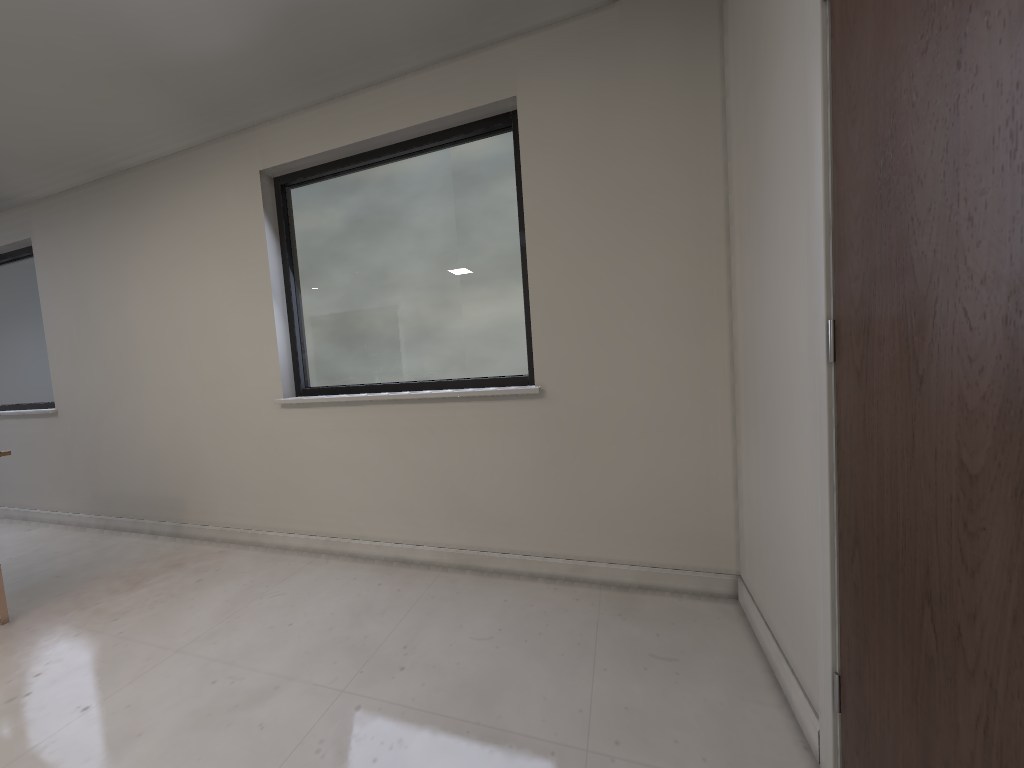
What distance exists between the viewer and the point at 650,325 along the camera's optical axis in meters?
1.532

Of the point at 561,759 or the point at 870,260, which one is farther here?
the point at 561,759

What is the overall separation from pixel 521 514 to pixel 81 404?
11.362 feet

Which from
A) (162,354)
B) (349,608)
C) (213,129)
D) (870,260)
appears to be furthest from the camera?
(162,354)

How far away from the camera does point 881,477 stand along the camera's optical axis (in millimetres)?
651

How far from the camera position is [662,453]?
155.7 cm

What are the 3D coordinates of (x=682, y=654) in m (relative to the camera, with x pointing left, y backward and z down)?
(-0.593, -1.248, 0.940)

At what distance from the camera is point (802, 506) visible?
94.5cm

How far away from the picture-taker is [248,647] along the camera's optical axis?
4.656 ft

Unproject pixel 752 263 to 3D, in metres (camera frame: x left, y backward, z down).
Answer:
(-0.806, -1.204, -0.404)

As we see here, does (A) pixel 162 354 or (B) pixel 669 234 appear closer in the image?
(B) pixel 669 234

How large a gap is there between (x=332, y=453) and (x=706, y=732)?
1.985 m

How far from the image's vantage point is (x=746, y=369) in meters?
1.312

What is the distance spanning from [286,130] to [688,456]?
8.772ft

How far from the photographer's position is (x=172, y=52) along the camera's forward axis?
5.146 feet

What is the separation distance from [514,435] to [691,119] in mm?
1514

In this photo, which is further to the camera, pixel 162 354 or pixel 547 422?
pixel 162 354

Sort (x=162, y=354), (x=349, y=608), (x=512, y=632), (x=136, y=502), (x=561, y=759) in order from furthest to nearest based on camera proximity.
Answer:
(x=136, y=502) > (x=162, y=354) > (x=349, y=608) > (x=512, y=632) > (x=561, y=759)

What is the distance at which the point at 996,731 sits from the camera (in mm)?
465

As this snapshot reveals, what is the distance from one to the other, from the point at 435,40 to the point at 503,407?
1.675 m

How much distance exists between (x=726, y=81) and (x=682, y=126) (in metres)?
0.195

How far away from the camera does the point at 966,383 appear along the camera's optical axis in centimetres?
48.2

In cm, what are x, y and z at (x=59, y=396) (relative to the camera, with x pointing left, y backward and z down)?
(350.6, -278.3, 9.7)
